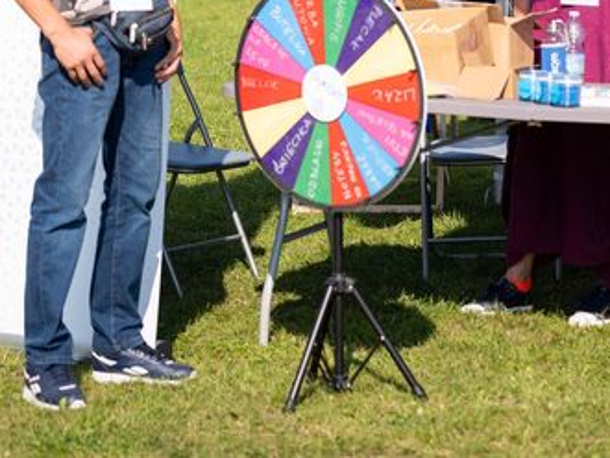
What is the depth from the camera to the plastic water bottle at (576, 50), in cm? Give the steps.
Edge pixels: (575, 9), (575, 79)
Physical span across the line of sight ≈ 19.5 cm
Span in the image = 79 - 9 = 70 px
Focal length ≈ 1930 px
Distance from the camera = focal length × physical span / span in the image = 1930 × 19.5 / 70 = 537.6 cm
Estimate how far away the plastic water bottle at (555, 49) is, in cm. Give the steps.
Edge pixels: (555, 17), (551, 74)
Physical span across the line of sight ≈ 15.3 cm
Span in the image = √((555 - 551)² + (74 - 17)²) = 57 px
Distance from the camera = focal length × physical span / span in the image = 1930 × 15.3 / 57 = 518.1 cm
